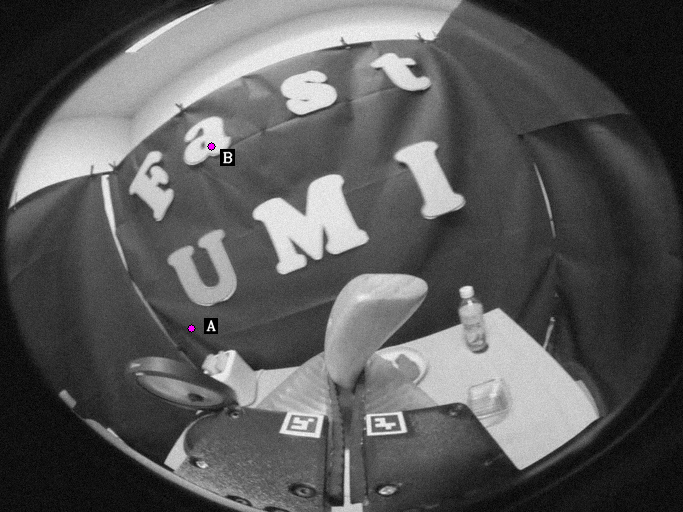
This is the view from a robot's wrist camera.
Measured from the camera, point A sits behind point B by 112mm.
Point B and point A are 893mm apart.
